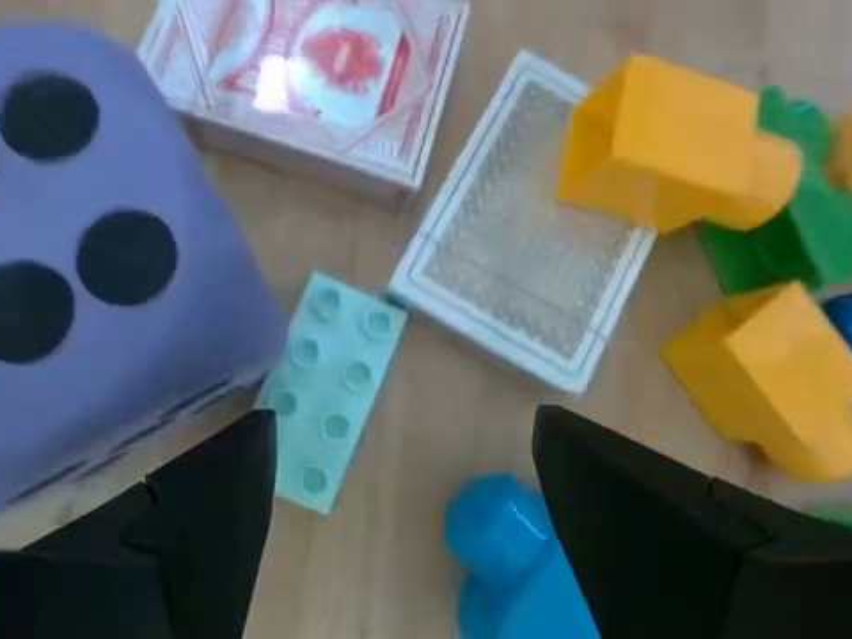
In this image, the closer of the purple die and the yellow block seen at x=769, y=371 to the gripper's fingertips is the purple die.
For the box seen at x=304, y=80 and the pale blue studded block seen at x=320, y=389, the object farther from the fingertips of the gripper is the box.
